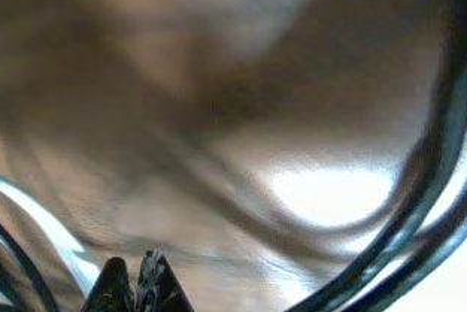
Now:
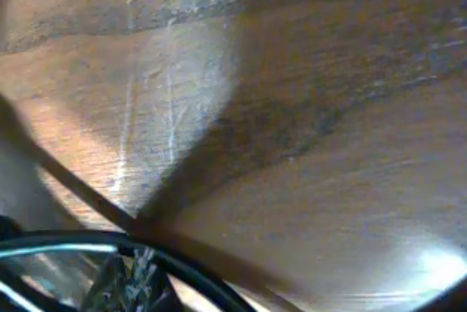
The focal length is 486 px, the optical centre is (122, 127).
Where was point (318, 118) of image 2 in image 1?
[267, 97]
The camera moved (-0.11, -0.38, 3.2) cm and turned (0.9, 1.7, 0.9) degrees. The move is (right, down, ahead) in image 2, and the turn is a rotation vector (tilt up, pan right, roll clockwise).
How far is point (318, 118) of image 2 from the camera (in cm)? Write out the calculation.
Same point in image 1: (267, 97)
Lens distortion: small
Without the rotation = (267, 97) rotated by (-0.9, -1.7, -0.9) degrees = (251, 103)
Parallax in x = 251 - 318 = -67 px
Pixels from centre = 251 - 122 = 129 px
Depth = (focal length * move right - pixels from centre * move ahead) / parallax = (486 * (-0.11) - 129 * 3.2) / (-67) = (-53.46 - 412.8) / (-67) = -466.26 / (-67) = 7.0 cm
